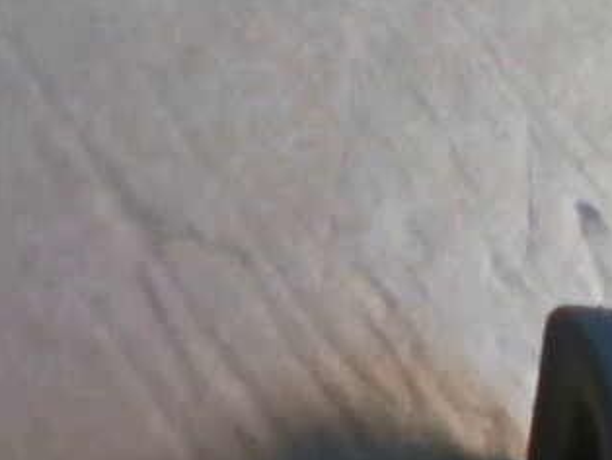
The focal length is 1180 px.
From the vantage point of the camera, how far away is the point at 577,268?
135 millimetres

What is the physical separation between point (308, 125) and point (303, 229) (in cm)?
1.3

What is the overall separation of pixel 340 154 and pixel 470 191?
0.016 metres

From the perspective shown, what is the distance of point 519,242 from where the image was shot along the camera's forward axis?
5.23 inches

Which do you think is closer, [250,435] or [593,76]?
[250,435]

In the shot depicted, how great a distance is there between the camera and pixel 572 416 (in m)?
0.106

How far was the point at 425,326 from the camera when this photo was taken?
0.122m

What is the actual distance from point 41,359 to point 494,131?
6.1 cm

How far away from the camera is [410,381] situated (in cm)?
11.9

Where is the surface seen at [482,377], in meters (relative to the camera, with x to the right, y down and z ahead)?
(0.017, 0.015, 0.123)

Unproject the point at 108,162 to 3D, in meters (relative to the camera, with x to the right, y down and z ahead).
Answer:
(-0.019, -0.006, 0.114)

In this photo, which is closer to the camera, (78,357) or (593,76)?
(78,357)

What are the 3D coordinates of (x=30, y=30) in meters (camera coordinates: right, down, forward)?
(-0.028, -0.020, 0.116)

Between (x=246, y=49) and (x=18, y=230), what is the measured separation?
3.5cm

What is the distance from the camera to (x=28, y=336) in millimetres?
103

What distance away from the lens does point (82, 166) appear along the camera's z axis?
0.112 m

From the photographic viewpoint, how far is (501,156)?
13.7 centimetres

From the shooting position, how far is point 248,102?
0.124 meters
